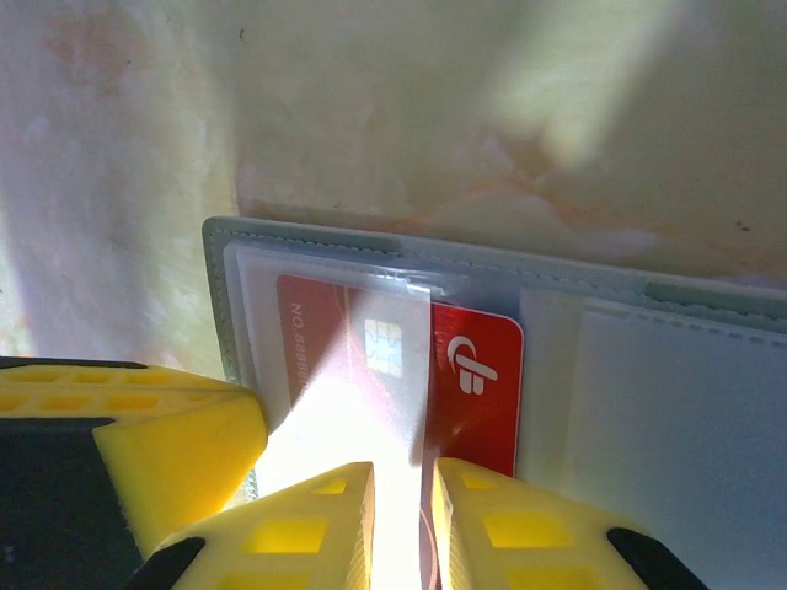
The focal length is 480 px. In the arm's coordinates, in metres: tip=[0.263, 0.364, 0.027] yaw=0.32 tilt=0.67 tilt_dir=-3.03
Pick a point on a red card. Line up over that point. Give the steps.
Red card: pixel (475, 369)
Going straight down, the gripper lands at: (422, 468)
Gap right in the image ≈ 0.010 m
Gap up in the image ≈ 0.025 m
Image right, in the arm's axes = (cos(yaw), sin(yaw)) = (cos(0.32), sin(0.32)) = (0.949, 0.315)
Image up, in the arm's axes = (-sin(yaw), cos(yaw)) = (-0.315, 0.949)
Move = gap right * image right + gap up * image up = 0.010 * (0.949, 0.315) + 0.025 * (-0.315, 0.949) = (0.002, 0.027) m
Target = tip + move = (0.263, 0.364) + (0.002, 0.027) = (0.265, 0.391) m
Distance to move = sqrt(0.002^2 + 0.027^2) = 0.027 m
Already lined up (within 0.02 m)? 0.027 >= 0.02, so no
